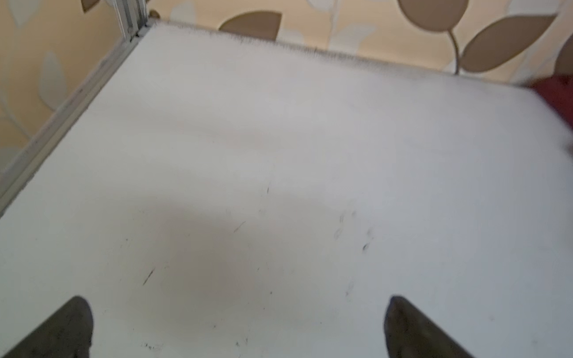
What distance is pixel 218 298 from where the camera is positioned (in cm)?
22.9

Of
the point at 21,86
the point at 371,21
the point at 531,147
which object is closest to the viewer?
the point at 21,86

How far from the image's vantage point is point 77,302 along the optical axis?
83mm

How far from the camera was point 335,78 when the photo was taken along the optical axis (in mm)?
398

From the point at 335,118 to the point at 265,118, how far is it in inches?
3.25

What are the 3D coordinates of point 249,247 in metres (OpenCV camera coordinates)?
(-0.033, 0.053, 0.255)

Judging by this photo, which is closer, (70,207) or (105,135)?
(70,207)

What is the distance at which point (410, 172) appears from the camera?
330 millimetres

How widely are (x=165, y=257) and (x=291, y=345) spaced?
0.112 m

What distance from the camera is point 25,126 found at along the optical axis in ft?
0.974

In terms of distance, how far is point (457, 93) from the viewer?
1.376 ft

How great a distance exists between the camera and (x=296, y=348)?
0.735 feet

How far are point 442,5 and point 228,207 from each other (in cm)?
36.7

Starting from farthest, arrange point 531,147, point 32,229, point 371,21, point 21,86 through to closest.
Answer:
point 371,21 → point 531,147 → point 21,86 → point 32,229

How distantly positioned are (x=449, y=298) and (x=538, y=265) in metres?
0.093

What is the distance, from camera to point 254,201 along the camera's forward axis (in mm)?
278

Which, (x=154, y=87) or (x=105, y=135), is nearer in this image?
(x=105, y=135)

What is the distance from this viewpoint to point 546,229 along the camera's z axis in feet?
1.055

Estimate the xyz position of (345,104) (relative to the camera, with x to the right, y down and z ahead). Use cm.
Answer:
(6.9, -8.7, 37.3)

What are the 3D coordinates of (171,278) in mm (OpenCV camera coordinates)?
(-91, 72, 229)

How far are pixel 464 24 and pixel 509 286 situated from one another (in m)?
0.306

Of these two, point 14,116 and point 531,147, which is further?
point 531,147

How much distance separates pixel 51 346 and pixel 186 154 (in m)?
0.235
